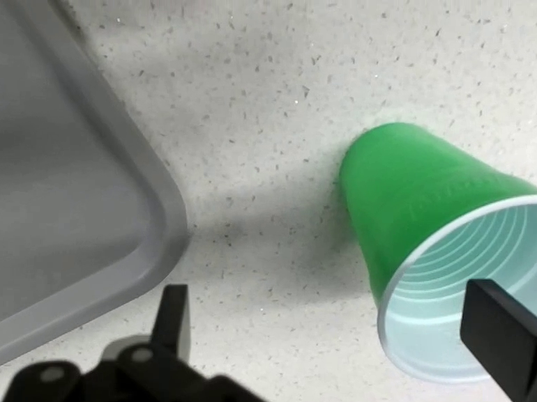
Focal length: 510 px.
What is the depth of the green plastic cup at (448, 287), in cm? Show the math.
Physical size ≈ 8.7 cm
Endpoints: (409, 372), (502, 173)
Size in the image = √((502 − 409)² + (372 − 173)²) = 220 px
Depth = focal length × physical size ÷ size in the image = 510 × 8.7 ÷ 220 = 20.2 cm
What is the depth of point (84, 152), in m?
0.266
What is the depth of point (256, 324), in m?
0.349
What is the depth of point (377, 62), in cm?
25.8
